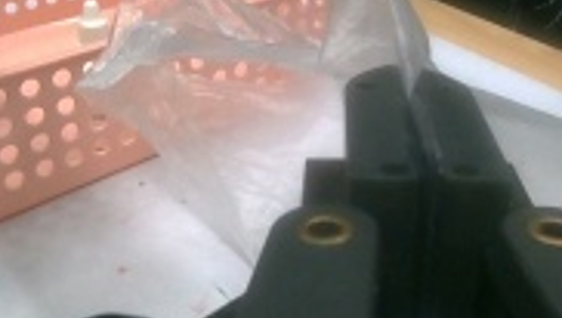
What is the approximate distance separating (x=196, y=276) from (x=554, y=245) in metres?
0.260

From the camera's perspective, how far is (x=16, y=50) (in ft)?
1.597

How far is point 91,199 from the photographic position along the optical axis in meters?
0.359

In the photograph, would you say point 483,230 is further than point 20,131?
No

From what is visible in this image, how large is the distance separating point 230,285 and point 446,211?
0.242m

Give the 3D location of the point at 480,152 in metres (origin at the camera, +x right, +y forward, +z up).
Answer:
(0.025, 0.082, 0.001)

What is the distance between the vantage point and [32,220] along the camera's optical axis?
34.7cm

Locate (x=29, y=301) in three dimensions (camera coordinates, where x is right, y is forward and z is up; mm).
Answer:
(-107, 305, -60)

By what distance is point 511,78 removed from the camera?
47.6 cm

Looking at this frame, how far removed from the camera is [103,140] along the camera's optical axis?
355mm

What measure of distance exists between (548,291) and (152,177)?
32.5 cm

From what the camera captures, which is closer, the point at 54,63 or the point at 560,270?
the point at 560,270

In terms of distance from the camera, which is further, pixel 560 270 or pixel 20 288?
pixel 20 288

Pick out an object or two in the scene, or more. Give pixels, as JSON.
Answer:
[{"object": "perforated basket", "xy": [78, 66]}, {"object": "bag", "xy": [375, 13]}, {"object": "small white-capped bottle", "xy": [94, 20]}]

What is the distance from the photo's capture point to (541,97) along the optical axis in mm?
457

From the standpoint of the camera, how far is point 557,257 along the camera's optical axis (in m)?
0.065

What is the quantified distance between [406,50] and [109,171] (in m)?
0.269

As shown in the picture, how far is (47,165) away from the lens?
34.4 centimetres
